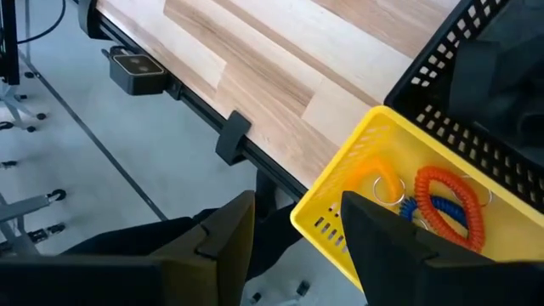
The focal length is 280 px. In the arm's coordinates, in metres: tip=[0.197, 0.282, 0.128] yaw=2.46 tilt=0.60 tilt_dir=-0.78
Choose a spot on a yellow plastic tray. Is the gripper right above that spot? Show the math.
Yellow plastic tray: pixel (386, 137)
Where the gripper would land: (376, 141)
Gap right in the picture ~ 0.003 m
Gap up in the picture ~ 0.000 m
Picture right, in the arm's axes = (cos(yaw), sin(yaw)) = (cos(2.46), sin(2.46)) = (-0.777, 0.630)
Picture up, in the arm's axes = (-sin(yaw), cos(yaw)) = (-0.630, -0.777)
Move = gap right * picture right + gap up * picture up = 0.003 * (-0.777, 0.630) + 0.000 * (-0.630, -0.777) = (-0.002, 0.002) m
New position = tip + move = (0.197, 0.282) + (-0.002, 0.002) = (0.195, 0.284) m
Length of the move = sqrt((-0.002)**2 + 0.002**2) = 0.003 m
Lined up (within 0.02 m)? 0.003 < 0.02, so yes
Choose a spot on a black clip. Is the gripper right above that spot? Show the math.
Black clip: pixel (231, 140)
Where the gripper would land: (376, 141)
Gap right in the picture ~ -0.153 m
Gap up in the picture ~ -0.025 m
Picture right, in the arm's axes = (cos(yaw), sin(yaw)) = (cos(2.46), sin(2.46)) = (-0.777, 0.630)
Picture up, in the arm's axes = (-sin(yaw), cos(yaw)) = (-0.630, -0.777)
Move = gap right * picture right + gap up * picture up = -0.153 * (-0.777, 0.630) + (-0.025) * (-0.630, -0.777) = (0.135, -0.077) m
New position = tip + move = (0.197, 0.282) + (0.135, -0.077) = (0.332, 0.205) m
Length of the move = sqrt(0.135**2 + (-0.077)**2) = 0.155 m
Lined up (within 0.02 m)? 0.155 >= 0.02, so no
